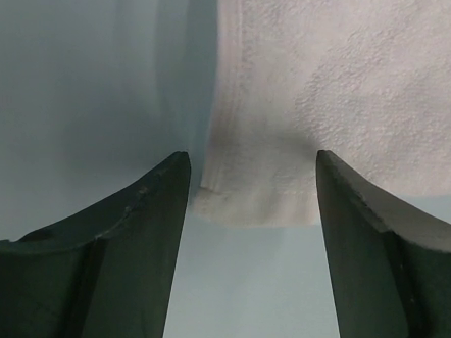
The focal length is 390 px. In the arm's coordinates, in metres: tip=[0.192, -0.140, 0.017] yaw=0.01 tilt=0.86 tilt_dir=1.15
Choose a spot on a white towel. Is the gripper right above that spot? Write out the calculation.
White towel: pixel (399, 37)
Going straight down, the gripper lands at: (246, 165)
Offset right in the picture ≈ 0.060 m
Offset up in the picture ≈ 0.048 m
Picture right, in the arm's axes = (cos(yaw), sin(yaw)) = (cos(0.01), sin(0.01)) = (1.000, 0.010)
Picture up, in the arm's axes = (-sin(yaw), cos(yaw)) = (-0.010, 1.000)
Move = offset right × picture right + offset up × picture up = 0.060 × (1.000, 0.010) + 0.048 × (-0.010, 1.000) = (0.060, 0.049) m
Goal = tip + move = (0.192, -0.140) + (0.060, 0.049) = (0.252, -0.091) m
Distance to move = √(0.060² + 0.049²) = 0.077 m
Lined up (within 0.02 m)? 0.077 ≥ 0.02, so no
